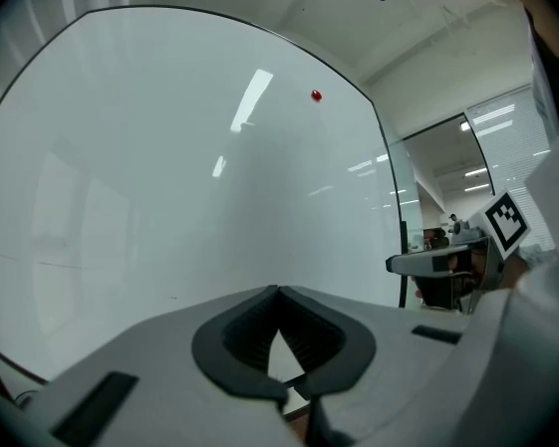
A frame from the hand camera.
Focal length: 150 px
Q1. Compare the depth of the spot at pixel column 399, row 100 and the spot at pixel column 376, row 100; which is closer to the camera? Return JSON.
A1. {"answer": "spot at pixel column 399, row 100"}

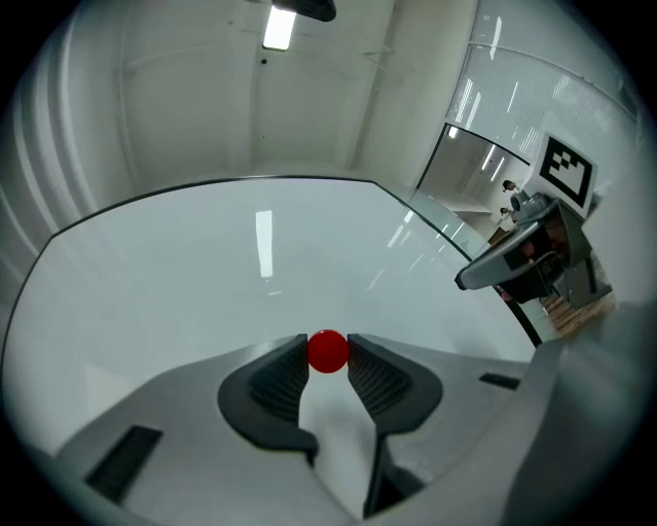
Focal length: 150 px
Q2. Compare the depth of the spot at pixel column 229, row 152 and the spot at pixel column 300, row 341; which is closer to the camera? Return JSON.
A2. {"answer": "spot at pixel column 300, row 341"}

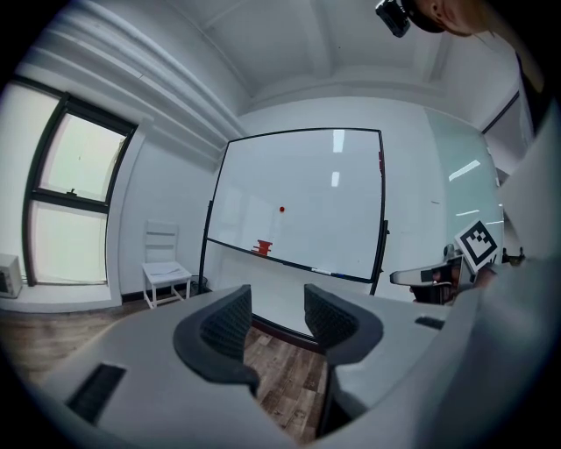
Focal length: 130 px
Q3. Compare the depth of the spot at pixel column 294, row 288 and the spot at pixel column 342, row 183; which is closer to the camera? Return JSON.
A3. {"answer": "spot at pixel column 342, row 183"}

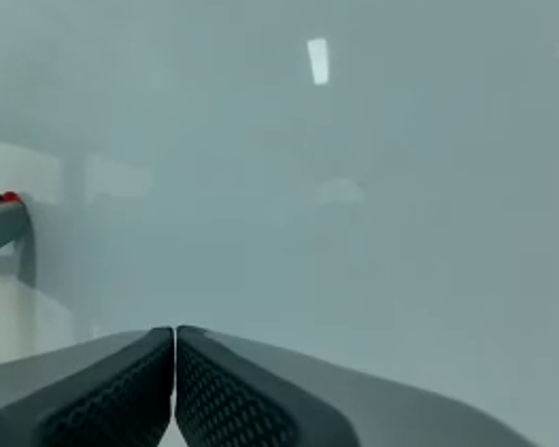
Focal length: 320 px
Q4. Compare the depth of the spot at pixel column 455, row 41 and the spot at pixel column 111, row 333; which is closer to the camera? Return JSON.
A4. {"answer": "spot at pixel column 455, row 41"}

